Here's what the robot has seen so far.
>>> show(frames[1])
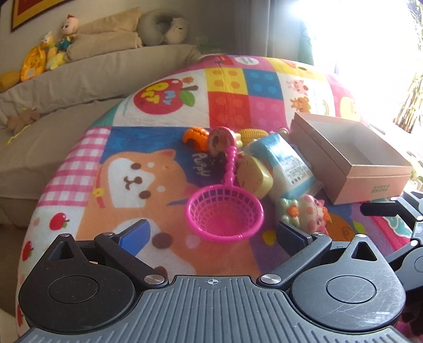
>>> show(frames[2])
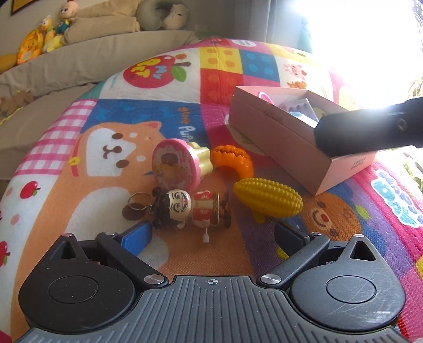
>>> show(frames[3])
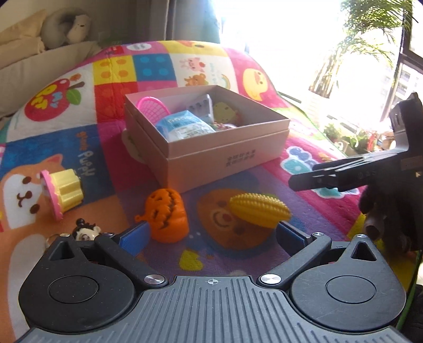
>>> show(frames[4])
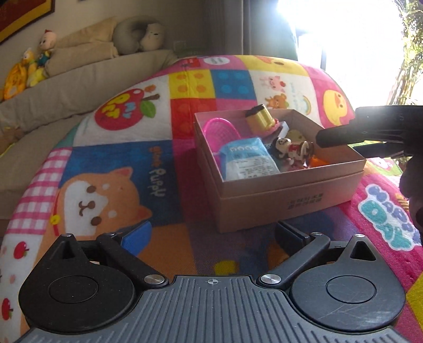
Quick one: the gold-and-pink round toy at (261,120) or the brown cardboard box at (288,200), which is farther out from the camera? the gold-and-pink round toy
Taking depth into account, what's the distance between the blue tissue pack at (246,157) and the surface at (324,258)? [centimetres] around 17.1 cm
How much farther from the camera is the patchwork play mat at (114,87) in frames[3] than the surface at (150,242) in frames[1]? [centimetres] 15.8 cm
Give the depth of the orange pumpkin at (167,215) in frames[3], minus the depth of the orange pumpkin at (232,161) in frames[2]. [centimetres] -3.9 cm
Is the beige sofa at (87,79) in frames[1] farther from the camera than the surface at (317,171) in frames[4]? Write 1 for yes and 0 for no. 1
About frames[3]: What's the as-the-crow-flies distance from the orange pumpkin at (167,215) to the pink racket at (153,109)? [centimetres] around 21.1 cm
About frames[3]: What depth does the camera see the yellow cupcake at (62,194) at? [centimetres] around 15.9 cm
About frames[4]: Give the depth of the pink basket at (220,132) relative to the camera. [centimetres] around 30.4 cm
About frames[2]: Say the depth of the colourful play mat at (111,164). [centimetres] around 22.1 cm
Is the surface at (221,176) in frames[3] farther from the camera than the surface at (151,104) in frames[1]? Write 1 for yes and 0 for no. 0
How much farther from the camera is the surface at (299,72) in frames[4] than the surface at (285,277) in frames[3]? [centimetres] 42.8 cm
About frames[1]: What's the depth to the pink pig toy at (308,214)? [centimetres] around 19.1 cm
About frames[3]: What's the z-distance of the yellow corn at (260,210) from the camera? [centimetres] around 18.5 cm
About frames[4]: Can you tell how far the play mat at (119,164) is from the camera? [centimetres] around 30.8 cm
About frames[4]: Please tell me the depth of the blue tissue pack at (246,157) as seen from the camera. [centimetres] around 23.8 cm
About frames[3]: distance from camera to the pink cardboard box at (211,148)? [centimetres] around 21.5 cm
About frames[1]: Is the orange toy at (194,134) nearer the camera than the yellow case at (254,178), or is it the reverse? the yellow case
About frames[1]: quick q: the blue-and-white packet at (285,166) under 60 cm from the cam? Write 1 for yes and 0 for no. 1
